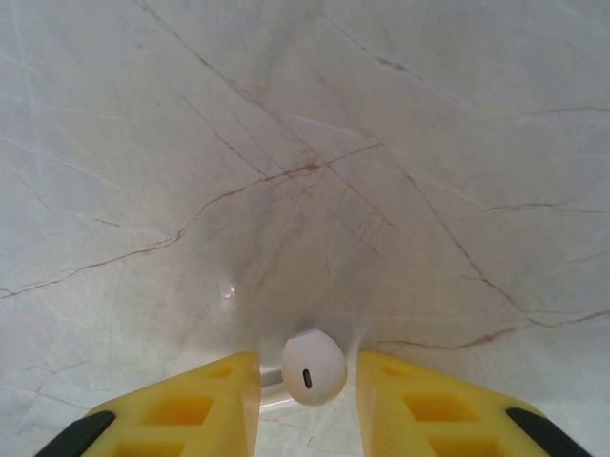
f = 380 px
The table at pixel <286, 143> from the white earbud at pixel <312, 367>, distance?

2.0 in.

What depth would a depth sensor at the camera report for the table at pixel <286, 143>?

2.9 in.

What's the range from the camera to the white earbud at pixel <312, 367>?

3.4 in.

